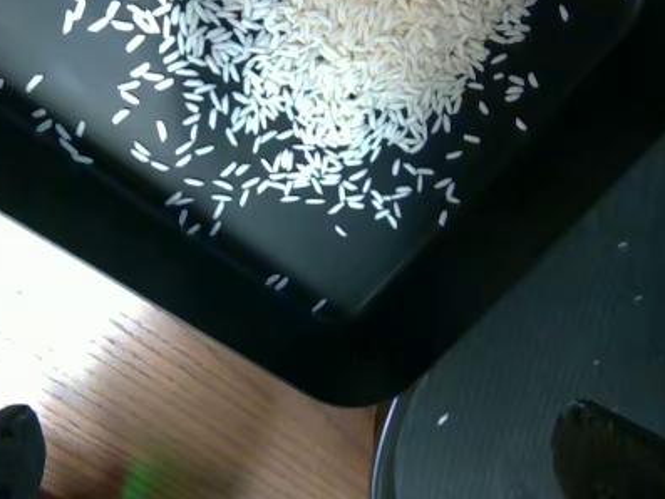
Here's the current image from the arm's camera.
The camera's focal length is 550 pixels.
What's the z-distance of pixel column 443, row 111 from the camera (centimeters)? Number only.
19.0

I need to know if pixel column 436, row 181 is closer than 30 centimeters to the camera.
Yes

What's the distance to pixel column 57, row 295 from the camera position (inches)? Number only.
7.6

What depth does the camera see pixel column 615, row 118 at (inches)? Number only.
7.3

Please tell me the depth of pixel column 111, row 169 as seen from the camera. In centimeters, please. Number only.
17.5

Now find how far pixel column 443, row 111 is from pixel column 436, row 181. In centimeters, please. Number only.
2.6

